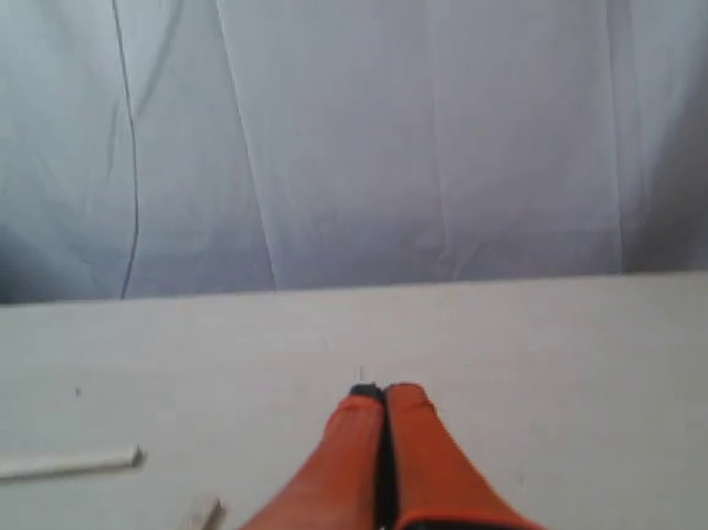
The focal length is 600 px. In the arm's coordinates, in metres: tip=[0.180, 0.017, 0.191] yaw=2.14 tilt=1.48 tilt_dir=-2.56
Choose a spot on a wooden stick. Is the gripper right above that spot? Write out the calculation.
Wooden stick: pixel (37, 467)
Spot straight below the gripper: below the image
Gap right in the image ≈ -0.286 m
Gap up in the image ≈ 0.255 m
Image right, in the arm's axes = (cos(yaw), sin(yaw)) = (cos(2.14), sin(2.14)) = (-0.539, 0.842)
Image up, in the arm's axes = (-sin(yaw), cos(yaw)) = (-0.842, -0.539)
Move = gap right · image right + gap up · image up = -0.286 · (-0.539, 0.842) + 0.255 · (-0.842, -0.539) = (-0.061, -0.378) m
Target = tip + move = (0.180, 0.017) + (-0.061, -0.378) = (0.119, -0.361) m
Distance to move = √((-0.061)² + (-0.378)²) = 0.383 m
Lined up (within 0.02 m)? 0.383 ≥ 0.02, so no
